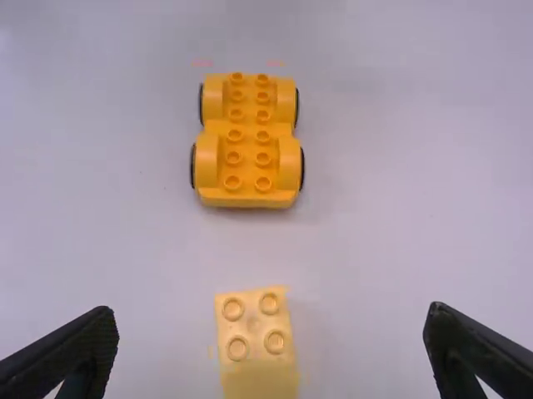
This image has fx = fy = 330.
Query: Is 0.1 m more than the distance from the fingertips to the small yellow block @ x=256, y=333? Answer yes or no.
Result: Yes.
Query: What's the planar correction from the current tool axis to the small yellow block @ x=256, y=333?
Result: Left 0.005 m / down 0.036 m.
